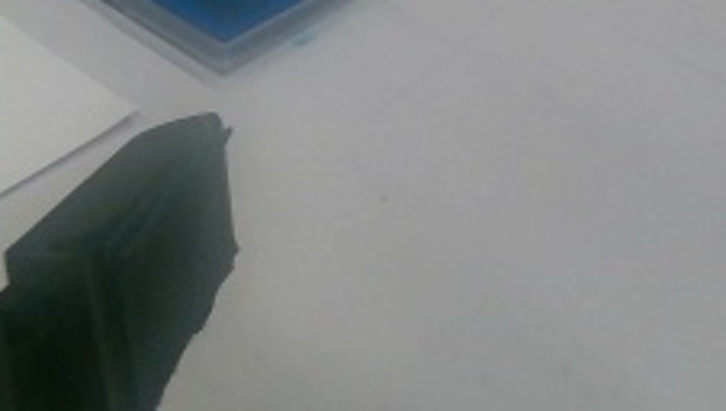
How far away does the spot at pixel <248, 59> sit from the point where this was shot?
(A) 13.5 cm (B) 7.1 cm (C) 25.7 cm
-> C
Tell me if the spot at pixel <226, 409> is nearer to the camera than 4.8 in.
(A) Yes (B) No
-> B
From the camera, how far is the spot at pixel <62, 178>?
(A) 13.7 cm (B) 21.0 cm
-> B
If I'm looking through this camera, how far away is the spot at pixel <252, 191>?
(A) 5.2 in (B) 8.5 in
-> B
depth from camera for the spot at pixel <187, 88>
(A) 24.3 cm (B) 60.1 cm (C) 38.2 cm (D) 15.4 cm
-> A
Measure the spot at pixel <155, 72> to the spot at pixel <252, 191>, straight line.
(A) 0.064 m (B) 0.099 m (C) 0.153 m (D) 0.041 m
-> A
